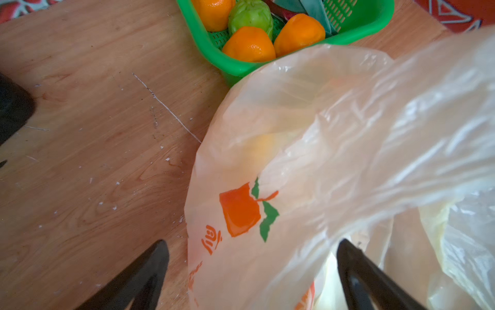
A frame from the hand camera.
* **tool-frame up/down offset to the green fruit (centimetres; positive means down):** -13.3
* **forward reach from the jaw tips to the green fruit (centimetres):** 22.1
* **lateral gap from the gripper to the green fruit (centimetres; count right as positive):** 0.2
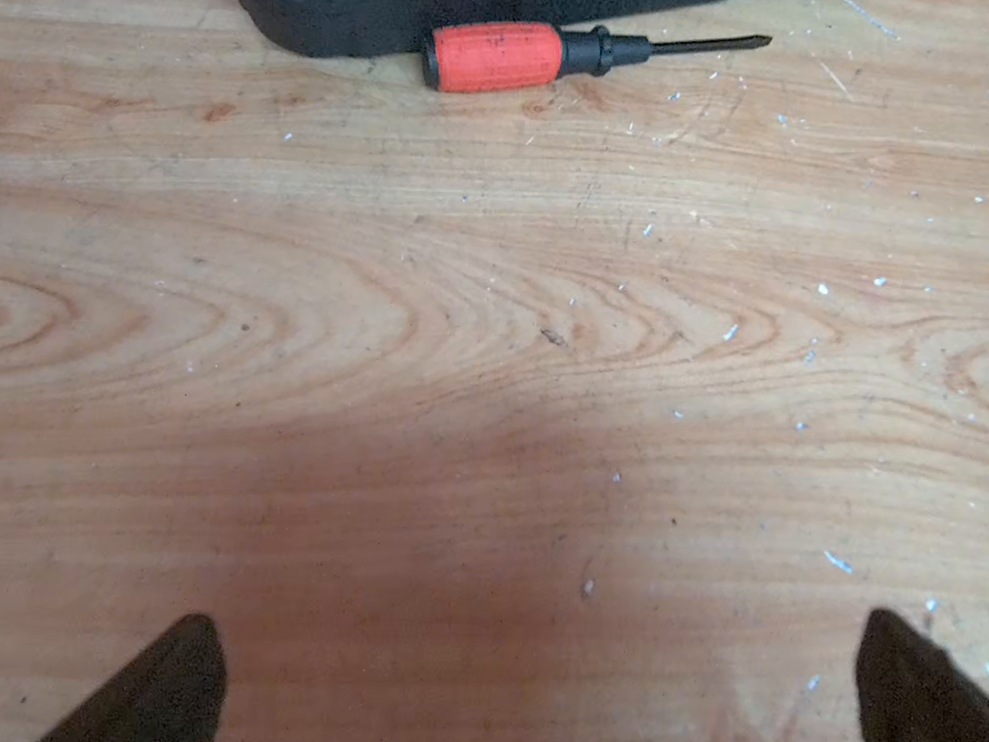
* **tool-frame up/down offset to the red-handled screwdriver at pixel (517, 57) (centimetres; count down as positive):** -5.5
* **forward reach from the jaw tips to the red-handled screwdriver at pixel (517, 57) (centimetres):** 14.5
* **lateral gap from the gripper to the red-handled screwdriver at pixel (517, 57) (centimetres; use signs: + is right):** -0.3
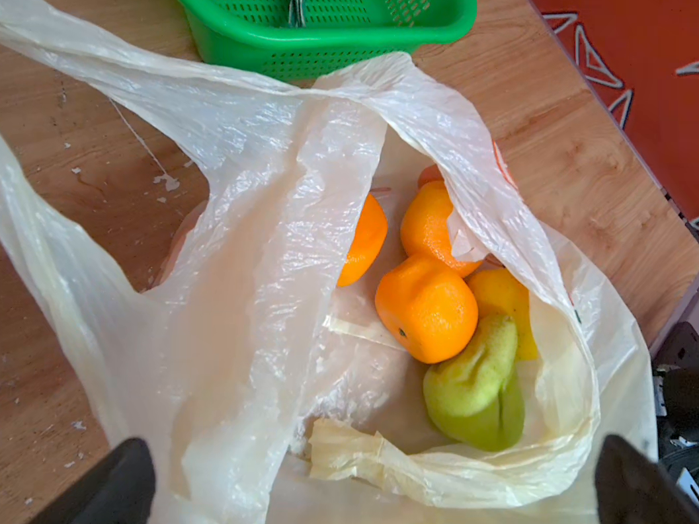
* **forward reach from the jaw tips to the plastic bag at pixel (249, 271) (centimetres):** 10.4
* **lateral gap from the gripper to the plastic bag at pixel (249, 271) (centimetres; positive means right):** -5.2
